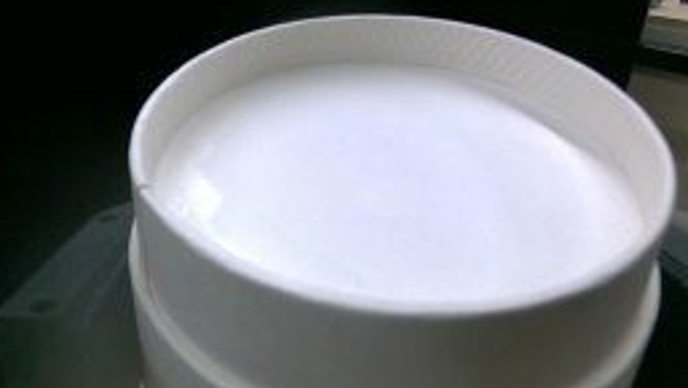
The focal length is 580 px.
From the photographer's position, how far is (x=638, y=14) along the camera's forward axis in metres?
1.241

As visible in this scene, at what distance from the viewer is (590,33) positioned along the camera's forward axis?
1.300 metres

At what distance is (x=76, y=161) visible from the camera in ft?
3.883

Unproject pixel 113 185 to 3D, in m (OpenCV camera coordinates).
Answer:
(-0.501, -0.017, 1.240)

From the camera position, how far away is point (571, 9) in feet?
4.286

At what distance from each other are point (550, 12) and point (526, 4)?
6.2 centimetres

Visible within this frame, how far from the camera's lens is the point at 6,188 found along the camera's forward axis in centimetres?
113.5

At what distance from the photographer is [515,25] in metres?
1.401

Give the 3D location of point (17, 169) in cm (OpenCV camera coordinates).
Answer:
(-65.5, -4.8, 113.2)

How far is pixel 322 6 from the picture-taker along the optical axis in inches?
52.47

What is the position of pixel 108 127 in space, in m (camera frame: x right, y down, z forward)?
(-0.491, -0.139, 1.187)

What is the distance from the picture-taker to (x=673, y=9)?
5.394ft

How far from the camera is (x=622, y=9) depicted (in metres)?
1.252
